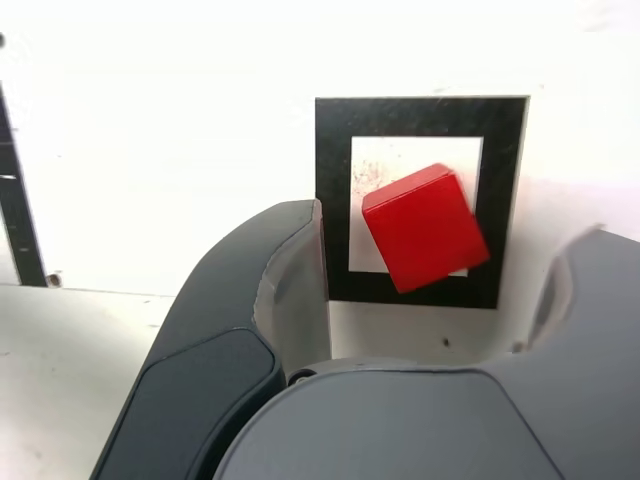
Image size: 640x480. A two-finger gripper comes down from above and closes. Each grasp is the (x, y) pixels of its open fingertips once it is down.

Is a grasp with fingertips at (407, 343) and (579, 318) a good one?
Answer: No

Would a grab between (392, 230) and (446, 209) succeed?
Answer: No

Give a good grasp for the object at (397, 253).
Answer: [[358, 246], [484, 192]]

